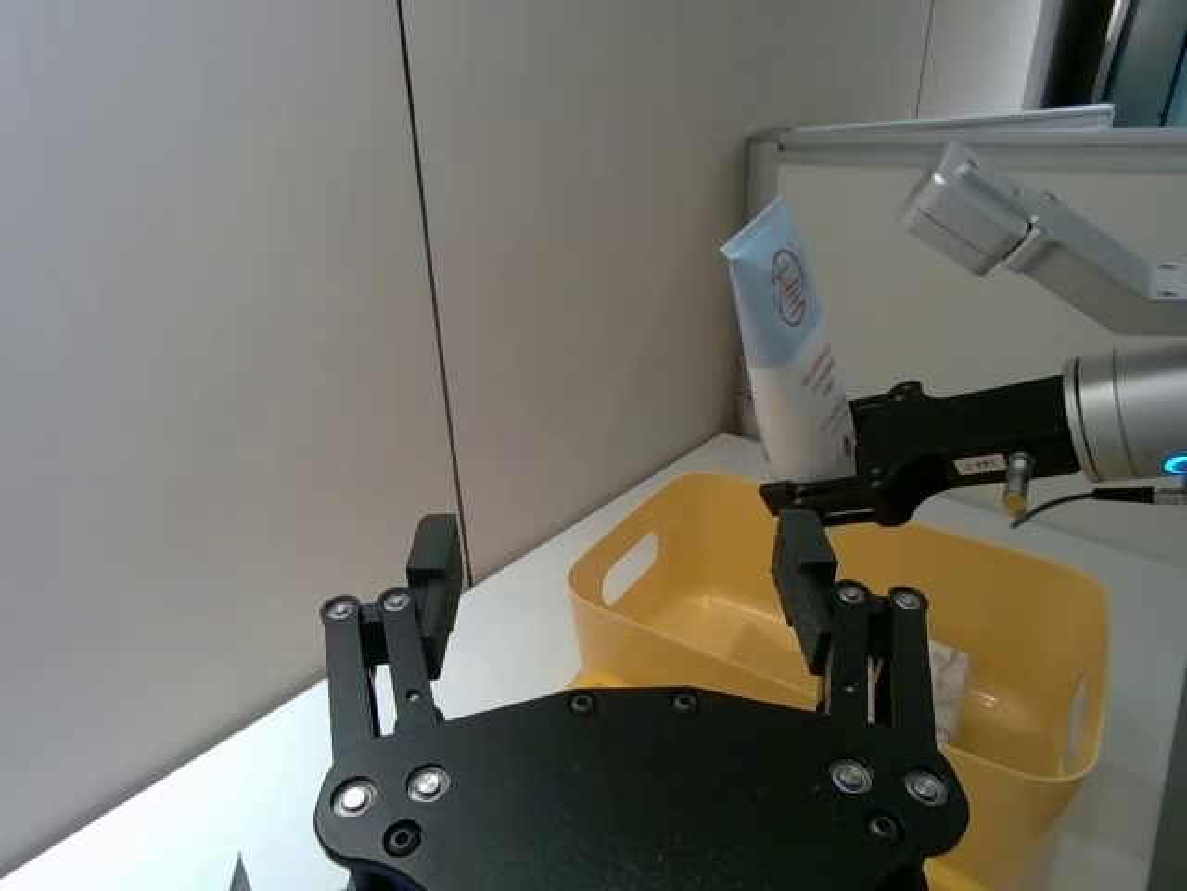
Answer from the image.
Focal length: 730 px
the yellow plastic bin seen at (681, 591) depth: 61 centimeters
